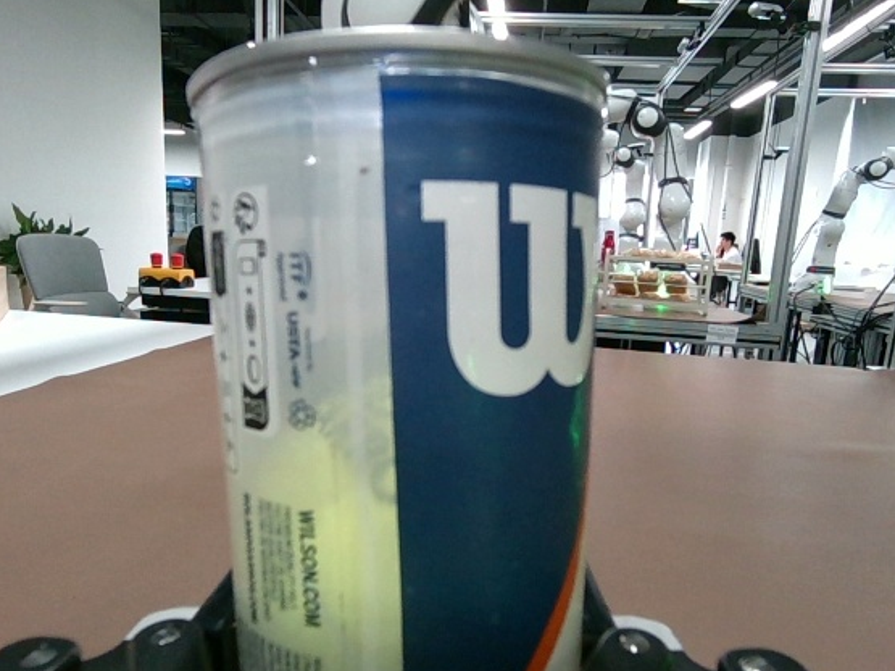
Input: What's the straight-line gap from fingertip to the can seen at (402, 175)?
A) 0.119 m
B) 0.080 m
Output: A
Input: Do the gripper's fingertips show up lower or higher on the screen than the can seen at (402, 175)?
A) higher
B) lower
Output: B
